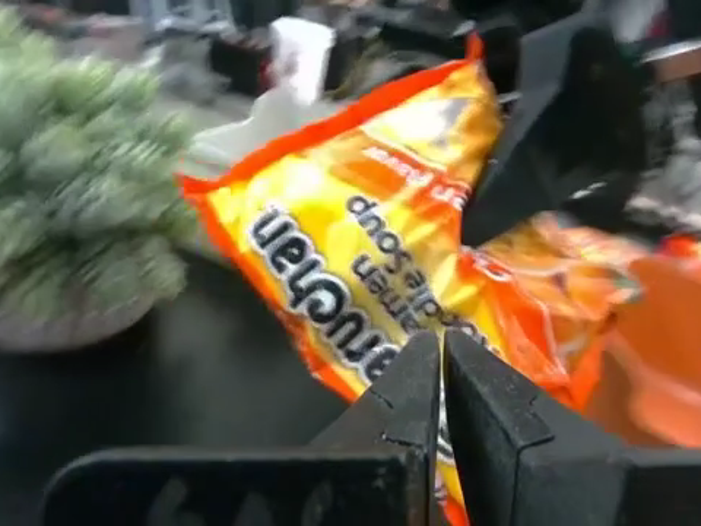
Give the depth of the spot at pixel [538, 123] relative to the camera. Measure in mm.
147 mm
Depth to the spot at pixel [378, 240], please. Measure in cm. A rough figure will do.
14 cm
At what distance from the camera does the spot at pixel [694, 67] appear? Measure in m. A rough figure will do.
0.14 m
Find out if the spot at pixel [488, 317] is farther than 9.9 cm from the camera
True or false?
True
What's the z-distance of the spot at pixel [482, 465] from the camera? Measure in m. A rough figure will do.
0.07 m
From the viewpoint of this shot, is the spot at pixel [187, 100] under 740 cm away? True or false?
True
